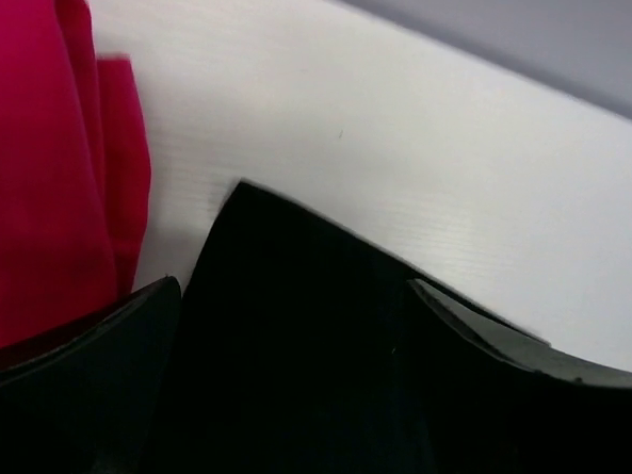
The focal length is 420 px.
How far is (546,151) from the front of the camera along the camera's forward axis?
0.229m

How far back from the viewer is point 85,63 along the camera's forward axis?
0.427ft

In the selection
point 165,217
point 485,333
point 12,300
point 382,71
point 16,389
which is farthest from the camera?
point 382,71

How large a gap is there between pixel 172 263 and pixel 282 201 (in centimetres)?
5.2

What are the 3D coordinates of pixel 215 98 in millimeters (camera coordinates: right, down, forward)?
(-40, -55, 167)

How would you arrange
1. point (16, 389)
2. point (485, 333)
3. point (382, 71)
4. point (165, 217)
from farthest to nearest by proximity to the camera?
point (382, 71)
point (165, 217)
point (485, 333)
point (16, 389)

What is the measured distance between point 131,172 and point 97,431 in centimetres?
8.4

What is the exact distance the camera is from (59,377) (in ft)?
0.254

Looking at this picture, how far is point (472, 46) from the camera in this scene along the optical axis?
0.208 meters

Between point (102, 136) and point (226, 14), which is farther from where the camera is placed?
point (226, 14)

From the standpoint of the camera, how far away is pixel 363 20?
0.610 ft

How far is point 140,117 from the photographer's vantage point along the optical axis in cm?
14.0

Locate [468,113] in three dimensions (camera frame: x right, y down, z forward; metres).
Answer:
(0.076, -0.061, 0.209)

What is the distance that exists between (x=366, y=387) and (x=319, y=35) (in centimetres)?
16.1

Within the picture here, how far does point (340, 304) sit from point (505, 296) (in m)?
0.098

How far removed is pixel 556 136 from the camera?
0.230 metres

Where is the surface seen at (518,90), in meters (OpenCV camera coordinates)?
(0.105, -0.076, 0.218)

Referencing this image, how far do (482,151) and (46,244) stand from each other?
0.637 ft

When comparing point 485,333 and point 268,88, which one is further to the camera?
point 268,88

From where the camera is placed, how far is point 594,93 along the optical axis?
23.6cm

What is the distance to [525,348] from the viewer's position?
0.280ft

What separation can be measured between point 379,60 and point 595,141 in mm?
142
